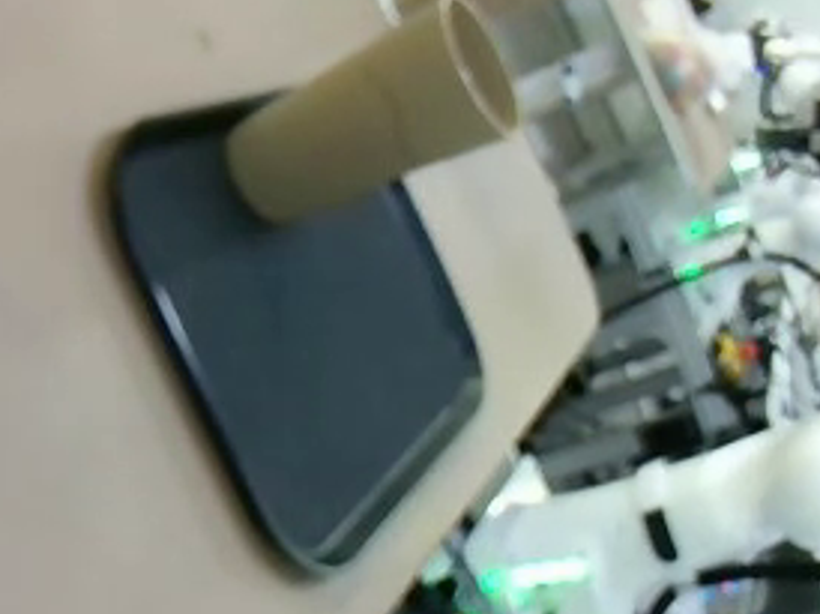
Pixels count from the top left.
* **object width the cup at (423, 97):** 7.1 cm
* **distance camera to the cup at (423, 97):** 55.3 cm
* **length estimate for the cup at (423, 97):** 17.0 cm
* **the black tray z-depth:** 65.8 cm
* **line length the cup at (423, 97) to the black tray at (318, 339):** 17.1 cm
